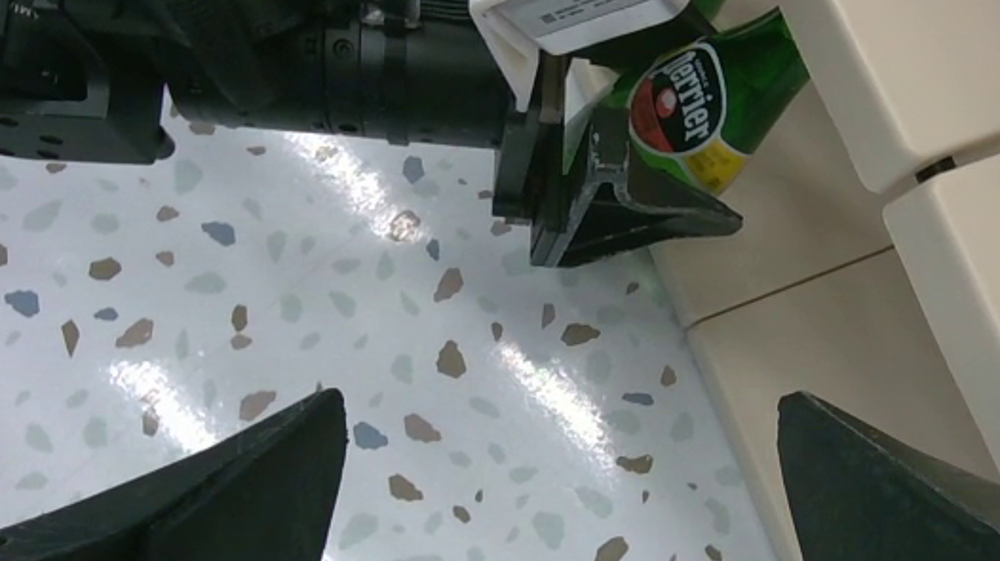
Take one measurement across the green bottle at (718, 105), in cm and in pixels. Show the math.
Physical span ≈ 4.6 cm
Opposite edges: (689, 46), (746, 160)
Span in the image = √((746 - 689)² + (160 - 46)²) = 127 px
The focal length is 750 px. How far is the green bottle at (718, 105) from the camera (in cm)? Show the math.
Depth = focal length × physical span / span in the image = 750 × 4.6 / 127 = 27.2 cm
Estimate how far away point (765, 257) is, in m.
0.391
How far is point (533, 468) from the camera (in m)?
0.386
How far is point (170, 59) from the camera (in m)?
0.219
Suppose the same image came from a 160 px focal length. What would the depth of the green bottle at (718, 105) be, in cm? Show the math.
Depth = focal length × physical span / span in the image = 160 × 4.6 / 127 = 5.8 cm
